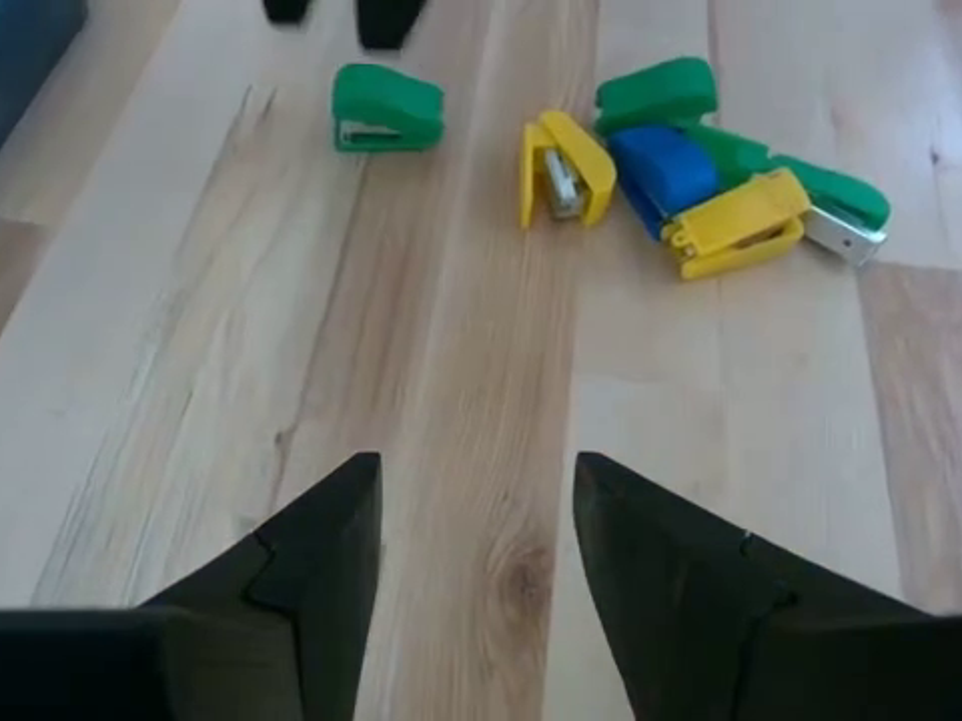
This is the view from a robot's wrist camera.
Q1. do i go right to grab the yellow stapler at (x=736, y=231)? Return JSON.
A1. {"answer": true}

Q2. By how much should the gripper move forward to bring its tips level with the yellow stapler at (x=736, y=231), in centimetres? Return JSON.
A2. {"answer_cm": 9.6}

